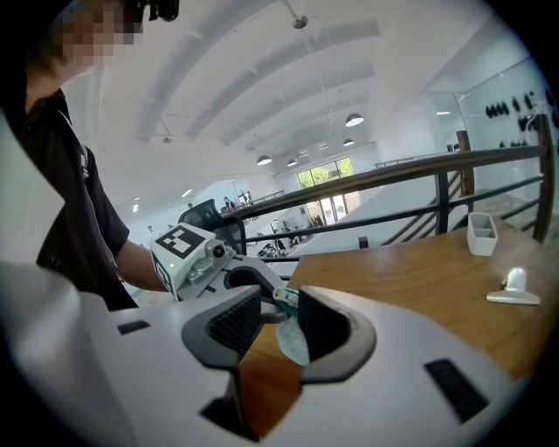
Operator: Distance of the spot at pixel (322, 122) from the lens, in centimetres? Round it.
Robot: 444 cm
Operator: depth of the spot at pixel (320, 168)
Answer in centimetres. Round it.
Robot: 597 cm
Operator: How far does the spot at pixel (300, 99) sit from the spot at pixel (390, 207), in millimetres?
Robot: 3899 mm
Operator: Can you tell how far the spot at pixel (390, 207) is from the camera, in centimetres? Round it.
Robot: 165 cm
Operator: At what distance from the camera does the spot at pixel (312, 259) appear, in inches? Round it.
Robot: 22 in
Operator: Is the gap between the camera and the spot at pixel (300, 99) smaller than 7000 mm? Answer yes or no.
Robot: yes
